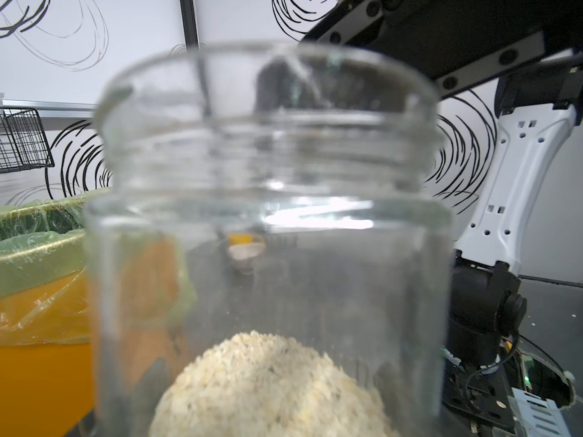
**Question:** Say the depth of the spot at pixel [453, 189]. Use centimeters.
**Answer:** 63.4 cm.

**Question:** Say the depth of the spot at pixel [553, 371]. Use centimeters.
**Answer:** 38.6 cm.

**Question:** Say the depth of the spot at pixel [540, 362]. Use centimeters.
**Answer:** 40.1 cm.

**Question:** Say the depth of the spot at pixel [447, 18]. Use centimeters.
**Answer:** 11.1 cm.

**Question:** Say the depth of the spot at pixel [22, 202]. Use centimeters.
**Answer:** 48.4 cm.

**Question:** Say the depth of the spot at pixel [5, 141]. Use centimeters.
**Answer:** 43.3 cm.

